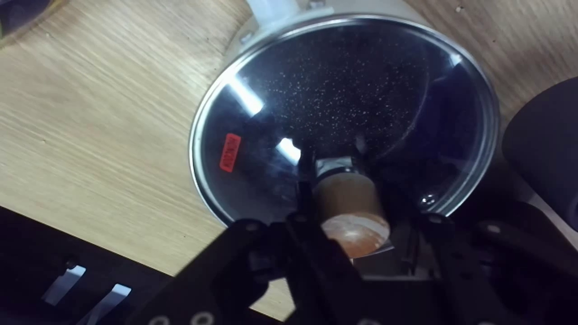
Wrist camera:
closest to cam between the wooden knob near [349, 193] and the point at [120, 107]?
the wooden knob near [349, 193]

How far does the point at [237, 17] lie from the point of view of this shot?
approx. 0.215 m

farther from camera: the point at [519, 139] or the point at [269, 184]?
the point at [519, 139]

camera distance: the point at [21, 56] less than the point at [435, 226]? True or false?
false

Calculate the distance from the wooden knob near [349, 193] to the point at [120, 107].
approx. 0.197 m

